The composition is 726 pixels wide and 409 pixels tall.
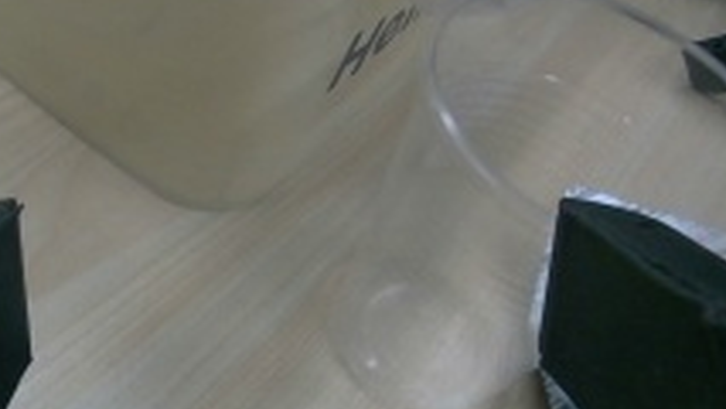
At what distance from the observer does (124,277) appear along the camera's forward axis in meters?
0.198

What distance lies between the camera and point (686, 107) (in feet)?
0.597

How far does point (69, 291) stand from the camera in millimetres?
189

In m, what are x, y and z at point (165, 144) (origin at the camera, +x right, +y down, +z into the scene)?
(-0.055, -0.016, 0.199)

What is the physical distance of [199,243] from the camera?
0.697 feet

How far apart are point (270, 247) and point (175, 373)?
0.163 feet

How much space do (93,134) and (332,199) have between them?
0.077 meters

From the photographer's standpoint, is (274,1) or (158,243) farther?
(158,243)

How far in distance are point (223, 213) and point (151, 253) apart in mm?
27

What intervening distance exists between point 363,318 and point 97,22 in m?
0.109

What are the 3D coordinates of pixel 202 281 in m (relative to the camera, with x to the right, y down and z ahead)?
(-0.045, 0.022, 0.205)

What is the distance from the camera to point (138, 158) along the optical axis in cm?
20.9

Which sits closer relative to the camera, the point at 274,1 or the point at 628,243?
the point at 628,243

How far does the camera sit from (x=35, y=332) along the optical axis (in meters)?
0.180

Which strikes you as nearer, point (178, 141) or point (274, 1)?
point (274, 1)

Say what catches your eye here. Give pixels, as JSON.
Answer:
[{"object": "cup", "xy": [550, 209]}]

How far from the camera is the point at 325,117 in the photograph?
22.5 cm

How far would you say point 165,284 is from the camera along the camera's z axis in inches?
7.90
